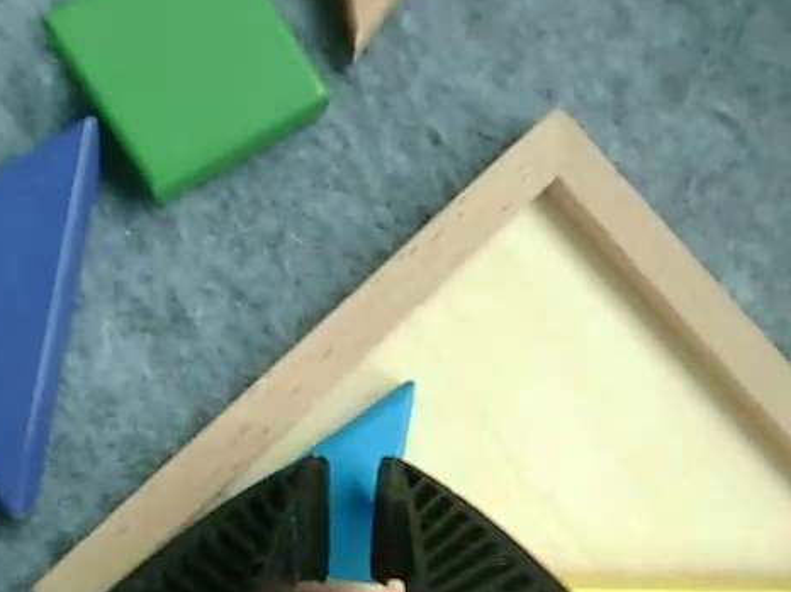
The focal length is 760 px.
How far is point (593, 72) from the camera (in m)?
0.150
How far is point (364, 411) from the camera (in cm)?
13.4
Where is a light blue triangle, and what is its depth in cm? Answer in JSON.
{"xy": [384, 430], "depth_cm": 12.9}
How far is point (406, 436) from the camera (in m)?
0.133
